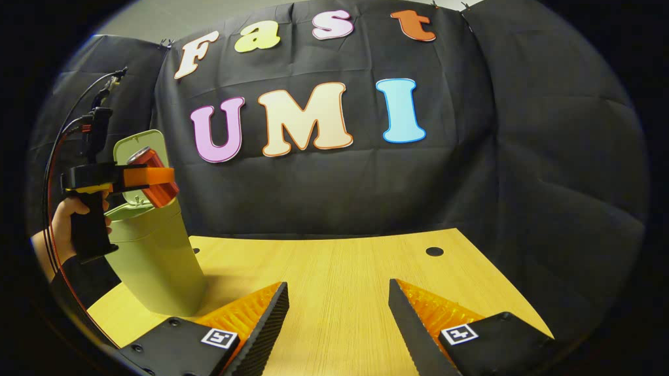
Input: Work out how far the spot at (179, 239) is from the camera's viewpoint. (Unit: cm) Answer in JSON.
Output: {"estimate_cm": 37}
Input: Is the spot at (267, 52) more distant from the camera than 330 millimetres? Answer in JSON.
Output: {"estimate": true}
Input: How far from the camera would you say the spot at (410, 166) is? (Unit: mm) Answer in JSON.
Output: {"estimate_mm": 772}
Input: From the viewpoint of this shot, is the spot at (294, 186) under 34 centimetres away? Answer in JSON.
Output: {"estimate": false}
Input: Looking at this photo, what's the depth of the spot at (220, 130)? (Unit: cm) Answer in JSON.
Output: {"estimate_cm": 80}
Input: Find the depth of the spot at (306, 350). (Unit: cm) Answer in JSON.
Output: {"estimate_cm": 26}
